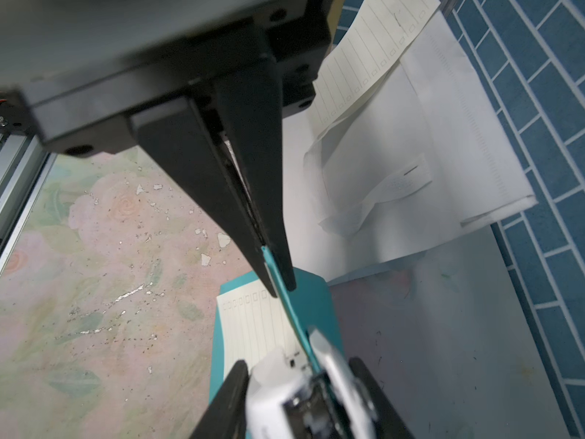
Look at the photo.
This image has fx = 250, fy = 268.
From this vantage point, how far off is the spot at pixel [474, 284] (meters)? 0.401
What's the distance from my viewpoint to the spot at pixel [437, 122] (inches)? 7.3
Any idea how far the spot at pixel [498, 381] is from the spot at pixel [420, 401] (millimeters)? 130
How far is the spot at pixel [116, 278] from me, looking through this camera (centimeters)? 30.5
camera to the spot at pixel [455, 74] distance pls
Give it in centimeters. 17.9
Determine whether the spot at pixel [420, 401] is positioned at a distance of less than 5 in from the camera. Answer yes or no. no
